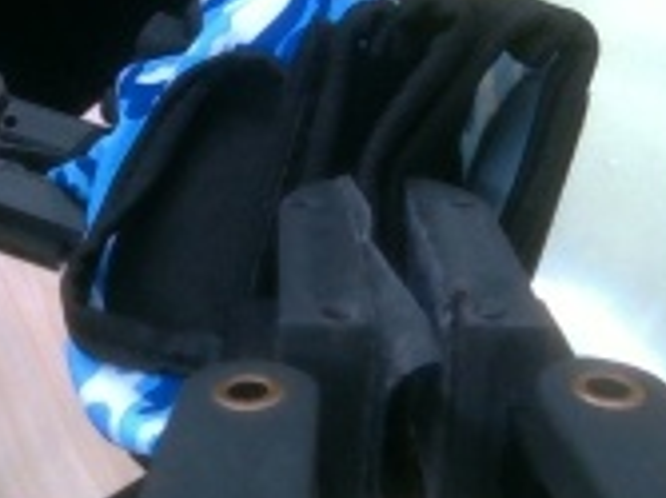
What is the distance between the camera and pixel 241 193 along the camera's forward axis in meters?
0.12

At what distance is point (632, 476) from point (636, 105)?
0.28 metres

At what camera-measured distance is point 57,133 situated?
18.5 centimetres

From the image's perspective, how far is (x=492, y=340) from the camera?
0.243ft

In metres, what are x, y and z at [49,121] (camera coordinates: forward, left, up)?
(0.186, 0.062, 0.028)

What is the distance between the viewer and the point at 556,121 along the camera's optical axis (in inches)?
3.94

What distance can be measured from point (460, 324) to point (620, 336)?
0.693 feet

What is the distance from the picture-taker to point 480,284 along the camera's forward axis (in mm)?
79

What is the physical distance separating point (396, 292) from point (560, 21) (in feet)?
0.12

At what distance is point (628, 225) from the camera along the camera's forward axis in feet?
0.95

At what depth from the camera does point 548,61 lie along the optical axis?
3.88 inches

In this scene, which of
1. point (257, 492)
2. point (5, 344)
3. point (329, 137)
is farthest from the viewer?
point (5, 344)

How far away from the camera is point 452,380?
7.5 centimetres

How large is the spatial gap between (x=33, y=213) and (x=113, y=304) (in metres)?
0.07

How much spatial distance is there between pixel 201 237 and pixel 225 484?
0.06m

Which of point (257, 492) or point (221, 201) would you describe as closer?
point (257, 492)

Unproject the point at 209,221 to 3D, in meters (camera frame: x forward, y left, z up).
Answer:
(0.118, 0.017, 0.004)

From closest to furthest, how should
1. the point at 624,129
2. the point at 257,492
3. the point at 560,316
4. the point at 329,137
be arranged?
the point at 257,492 < the point at 329,137 < the point at 560,316 < the point at 624,129

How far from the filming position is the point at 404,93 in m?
0.10

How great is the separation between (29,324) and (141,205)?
0.29 meters

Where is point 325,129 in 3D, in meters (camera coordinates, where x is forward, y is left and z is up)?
(0.102, 0.001, 0.014)
